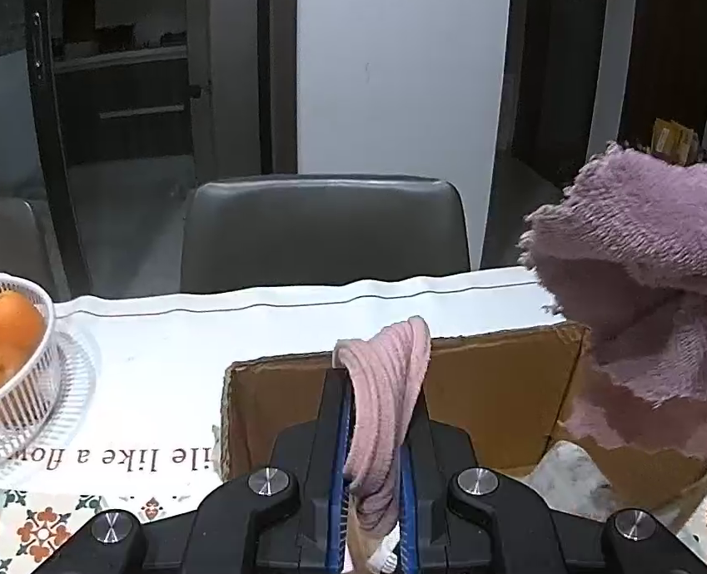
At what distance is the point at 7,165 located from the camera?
131.7cm

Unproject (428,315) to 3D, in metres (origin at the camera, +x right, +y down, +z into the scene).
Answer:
(0.085, 0.033, 0.578)

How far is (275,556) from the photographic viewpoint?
0.229 ft

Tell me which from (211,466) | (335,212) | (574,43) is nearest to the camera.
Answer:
(211,466)

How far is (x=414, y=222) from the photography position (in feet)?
2.143

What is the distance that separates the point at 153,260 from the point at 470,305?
1801 mm

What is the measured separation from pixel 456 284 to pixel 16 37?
140.8cm

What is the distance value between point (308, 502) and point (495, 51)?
1.442 metres

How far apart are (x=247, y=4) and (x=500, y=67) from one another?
731 mm

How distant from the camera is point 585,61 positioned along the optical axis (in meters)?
2.511

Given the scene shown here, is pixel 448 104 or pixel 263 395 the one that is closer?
pixel 263 395

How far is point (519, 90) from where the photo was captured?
10.871ft

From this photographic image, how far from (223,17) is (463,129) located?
30.19 inches

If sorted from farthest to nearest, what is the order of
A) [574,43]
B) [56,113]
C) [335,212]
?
[574,43], [56,113], [335,212]

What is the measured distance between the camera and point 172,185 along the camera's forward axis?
110.39 inches

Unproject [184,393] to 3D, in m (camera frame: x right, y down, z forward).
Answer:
(-0.160, 0.102, 0.462)

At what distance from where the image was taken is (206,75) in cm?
142.0

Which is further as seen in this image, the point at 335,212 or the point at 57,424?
the point at 335,212

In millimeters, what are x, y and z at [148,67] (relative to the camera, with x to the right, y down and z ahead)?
(-1288, -1340, 2793)

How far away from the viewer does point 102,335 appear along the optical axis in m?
0.529

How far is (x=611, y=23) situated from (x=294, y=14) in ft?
6.428

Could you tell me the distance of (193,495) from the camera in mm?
364

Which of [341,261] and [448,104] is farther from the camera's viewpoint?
[448,104]
